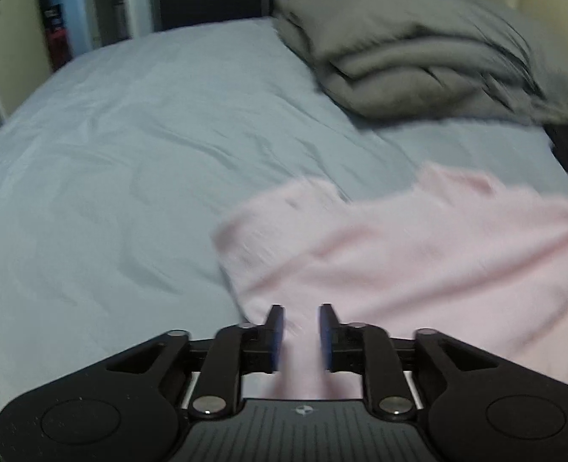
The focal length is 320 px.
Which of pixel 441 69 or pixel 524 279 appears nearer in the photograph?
pixel 524 279

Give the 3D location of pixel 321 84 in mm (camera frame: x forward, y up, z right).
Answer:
(577, 289, 71)

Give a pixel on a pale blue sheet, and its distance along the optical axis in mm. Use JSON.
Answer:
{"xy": [132, 157], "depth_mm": 425}

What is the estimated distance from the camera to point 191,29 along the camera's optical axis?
3.508 feet

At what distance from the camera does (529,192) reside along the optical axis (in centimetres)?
31.2

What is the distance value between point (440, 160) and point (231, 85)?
425 mm

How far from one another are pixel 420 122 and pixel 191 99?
16.80 inches

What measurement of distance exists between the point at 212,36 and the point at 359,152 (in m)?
0.839

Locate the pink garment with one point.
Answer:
(430, 259)

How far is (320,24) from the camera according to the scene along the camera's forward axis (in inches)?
21.54

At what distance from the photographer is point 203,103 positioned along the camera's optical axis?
53.9 cm

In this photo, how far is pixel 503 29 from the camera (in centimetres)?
53.1

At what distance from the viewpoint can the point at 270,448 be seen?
4.8 cm

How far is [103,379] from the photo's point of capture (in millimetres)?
63

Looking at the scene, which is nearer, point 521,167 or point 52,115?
point 521,167

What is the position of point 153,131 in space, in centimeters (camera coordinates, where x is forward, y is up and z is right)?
(47.2, 16.2, -21.6)

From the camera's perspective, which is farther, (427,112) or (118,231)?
(427,112)

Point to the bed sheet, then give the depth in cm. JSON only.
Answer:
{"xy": [111, 174], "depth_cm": 39.8}

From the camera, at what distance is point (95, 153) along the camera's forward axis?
0.438 meters

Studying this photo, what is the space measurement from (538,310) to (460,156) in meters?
0.313
